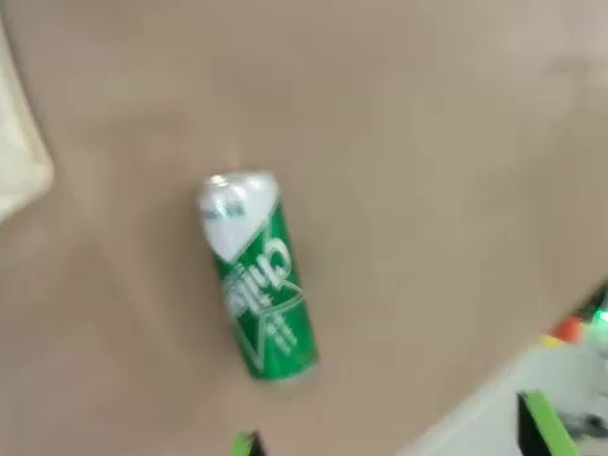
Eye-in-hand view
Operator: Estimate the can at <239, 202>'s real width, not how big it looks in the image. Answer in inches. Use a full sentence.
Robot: The can at <239, 202> measures 2.0 inches across.
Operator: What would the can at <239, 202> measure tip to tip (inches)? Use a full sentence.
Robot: Lengthwise, the can at <239, 202> comes in at around 5.5 inches.
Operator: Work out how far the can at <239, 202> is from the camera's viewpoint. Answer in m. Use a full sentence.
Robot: Along the camera's viewing axis, the can at <239, 202> is 0.267 meters out.
